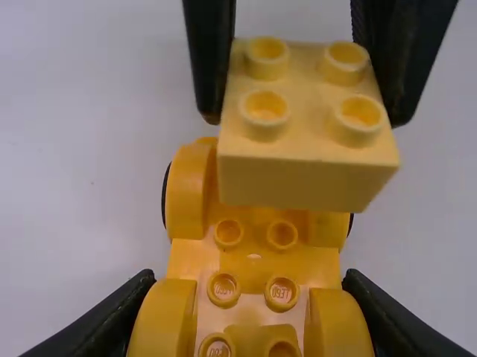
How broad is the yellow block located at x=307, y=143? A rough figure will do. Approx. 3 centimetres
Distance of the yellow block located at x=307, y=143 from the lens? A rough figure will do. Approx. 5 centimetres
